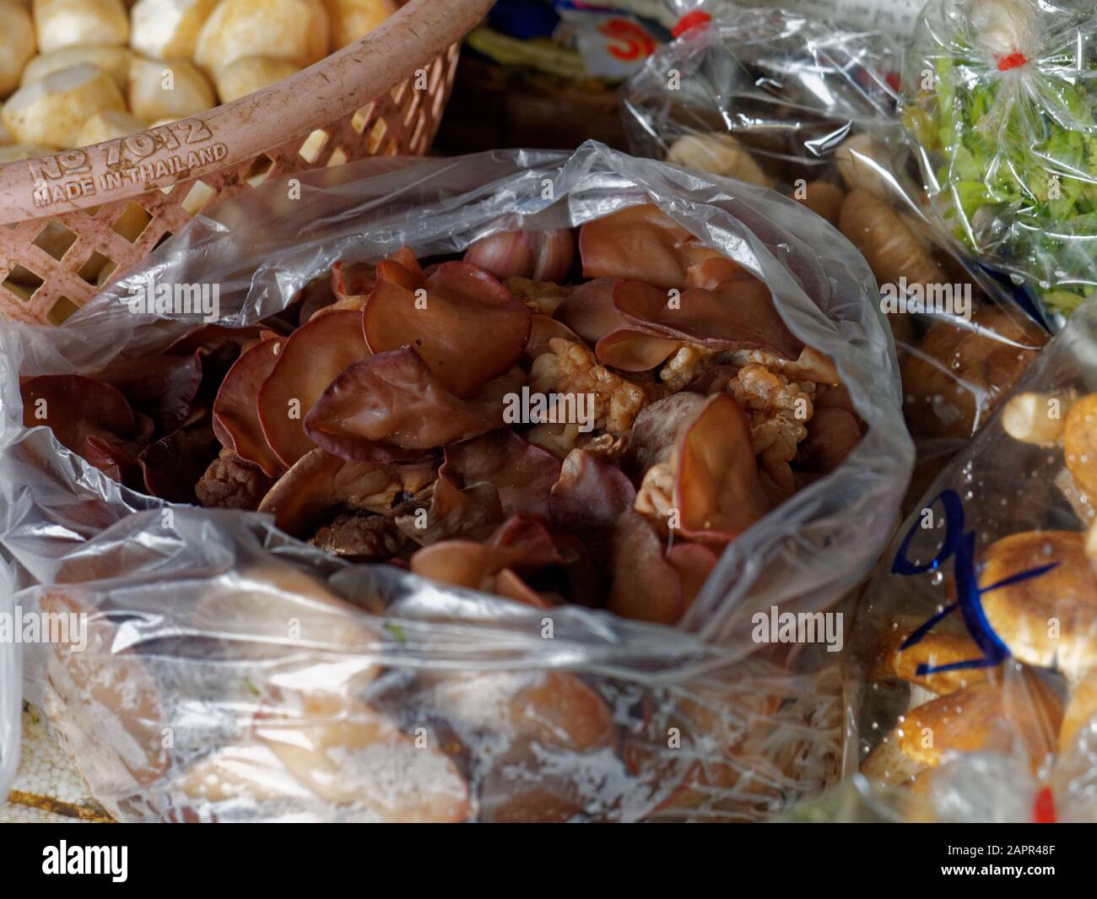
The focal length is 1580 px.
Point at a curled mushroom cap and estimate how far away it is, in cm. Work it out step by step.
Pixel: (402, 408)
Edges: (305, 419), (520, 387)
Size in the image = sqrt((520 - 305)**2 + (419 - 387)**2) = 217 px
True size ~ 6.3 cm
Depth = focal length * true size / size in the image = 1580 * 6.3 / 217 = 45.9 cm
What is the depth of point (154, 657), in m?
0.43
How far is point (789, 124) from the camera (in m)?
0.62
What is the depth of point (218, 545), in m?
0.43
